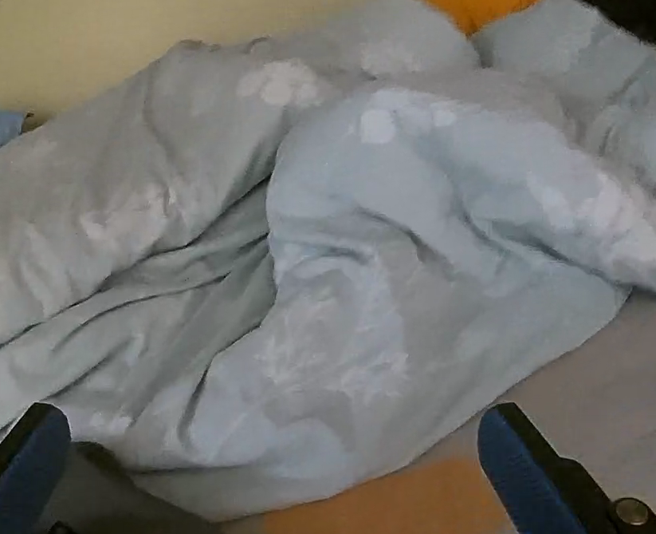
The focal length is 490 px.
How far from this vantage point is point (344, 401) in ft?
0.859

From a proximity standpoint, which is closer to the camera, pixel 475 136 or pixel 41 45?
pixel 475 136

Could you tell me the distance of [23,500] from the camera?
0.074 metres

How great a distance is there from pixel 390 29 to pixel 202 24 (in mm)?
363

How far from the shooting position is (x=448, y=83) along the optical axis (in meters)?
0.363

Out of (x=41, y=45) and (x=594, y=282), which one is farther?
(x=41, y=45)

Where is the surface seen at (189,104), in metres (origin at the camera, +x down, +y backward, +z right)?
(-0.177, -0.495, -0.148)

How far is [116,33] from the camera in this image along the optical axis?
68.2 cm

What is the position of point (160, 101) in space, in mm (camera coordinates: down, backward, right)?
(-195, -526, -193)

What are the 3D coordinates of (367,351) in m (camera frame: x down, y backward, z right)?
(0.048, -0.275, 0.023)

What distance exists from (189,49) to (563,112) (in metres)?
0.457

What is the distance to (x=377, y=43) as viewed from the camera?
49.0 centimetres

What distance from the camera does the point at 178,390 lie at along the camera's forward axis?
0.288 metres

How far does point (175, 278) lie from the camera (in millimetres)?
440

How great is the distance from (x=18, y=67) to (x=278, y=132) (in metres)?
0.583

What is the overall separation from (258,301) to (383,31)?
12.71 inches

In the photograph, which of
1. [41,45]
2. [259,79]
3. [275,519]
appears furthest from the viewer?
[41,45]

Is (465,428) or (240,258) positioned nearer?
(465,428)

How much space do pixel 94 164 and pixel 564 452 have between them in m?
0.505

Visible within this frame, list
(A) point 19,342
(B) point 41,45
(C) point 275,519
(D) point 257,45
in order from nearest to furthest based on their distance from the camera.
(C) point 275,519, (A) point 19,342, (D) point 257,45, (B) point 41,45

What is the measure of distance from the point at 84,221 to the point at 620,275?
0.452 meters

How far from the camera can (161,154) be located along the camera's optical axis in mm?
472

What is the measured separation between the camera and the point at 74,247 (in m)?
0.415
